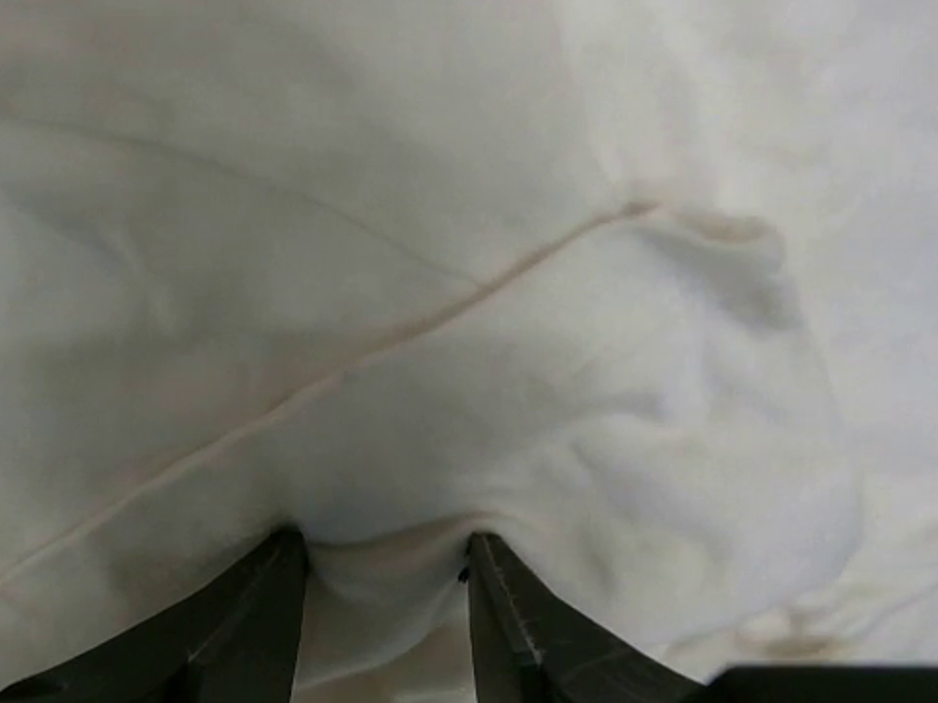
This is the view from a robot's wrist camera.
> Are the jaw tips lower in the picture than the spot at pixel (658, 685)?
no
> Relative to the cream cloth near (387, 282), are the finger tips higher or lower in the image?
lower
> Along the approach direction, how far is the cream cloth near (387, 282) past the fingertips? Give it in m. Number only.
0.021
